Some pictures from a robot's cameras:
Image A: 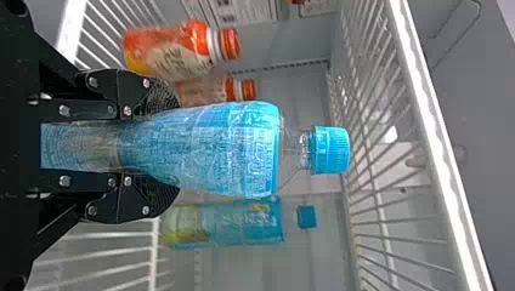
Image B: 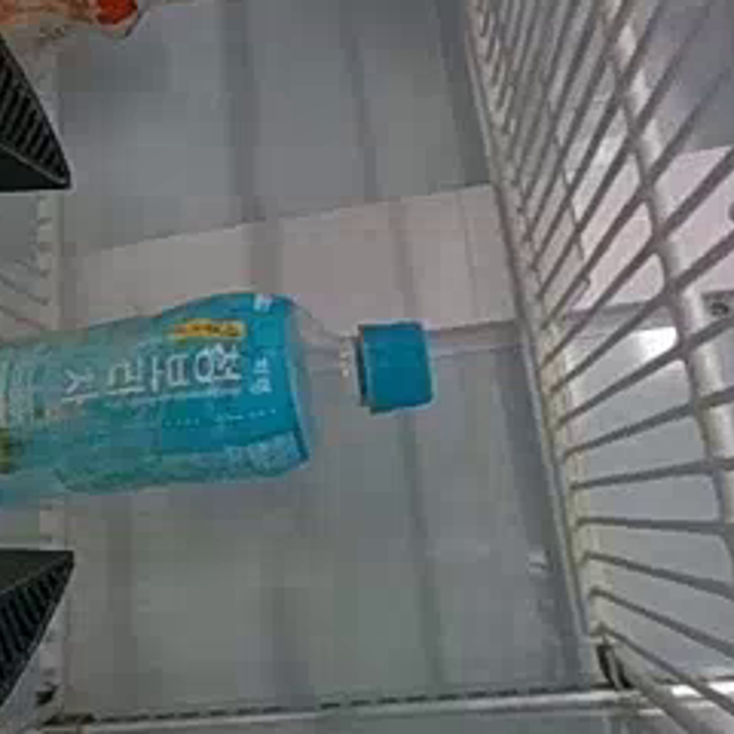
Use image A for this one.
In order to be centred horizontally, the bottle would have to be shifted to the right.
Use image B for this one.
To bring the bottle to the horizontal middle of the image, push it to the right.
